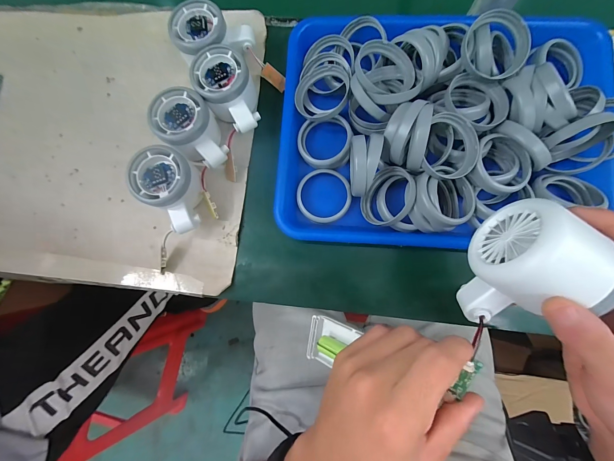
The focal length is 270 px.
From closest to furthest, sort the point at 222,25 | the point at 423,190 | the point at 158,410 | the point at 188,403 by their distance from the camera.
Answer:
the point at 423,190 → the point at 222,25 → the point at 158,410 → the point at 188,403

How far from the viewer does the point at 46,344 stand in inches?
16.34

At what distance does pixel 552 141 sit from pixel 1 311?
125.8 centimetres

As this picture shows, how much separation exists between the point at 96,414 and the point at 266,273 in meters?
0.865

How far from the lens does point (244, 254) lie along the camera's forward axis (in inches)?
11.43

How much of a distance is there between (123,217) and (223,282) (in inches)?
5.45

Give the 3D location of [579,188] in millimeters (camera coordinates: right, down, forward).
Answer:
(267, -41, 267)

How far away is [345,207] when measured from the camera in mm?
284

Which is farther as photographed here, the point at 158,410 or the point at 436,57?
the point at 158,410

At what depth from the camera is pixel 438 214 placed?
0.245m

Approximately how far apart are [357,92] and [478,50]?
4.81 inches

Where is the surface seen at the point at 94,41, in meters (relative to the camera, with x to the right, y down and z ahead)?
(-0.267, -0.237, 0.341)

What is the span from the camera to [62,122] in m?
0.321

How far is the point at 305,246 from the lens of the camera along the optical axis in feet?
0.959

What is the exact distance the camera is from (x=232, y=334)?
0.954 meters

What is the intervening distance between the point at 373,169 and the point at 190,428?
1090mm

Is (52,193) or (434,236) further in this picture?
(52,193)

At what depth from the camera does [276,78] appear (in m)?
0.303

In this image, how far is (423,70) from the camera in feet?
0.850

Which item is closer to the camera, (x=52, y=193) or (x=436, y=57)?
(x=436, y=57)

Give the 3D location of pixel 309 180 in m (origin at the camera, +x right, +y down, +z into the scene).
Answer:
(0.003, -0.053, 0.289)

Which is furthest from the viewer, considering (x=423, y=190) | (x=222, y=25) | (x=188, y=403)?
(x=188, y=403)

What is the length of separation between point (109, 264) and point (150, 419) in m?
0.695
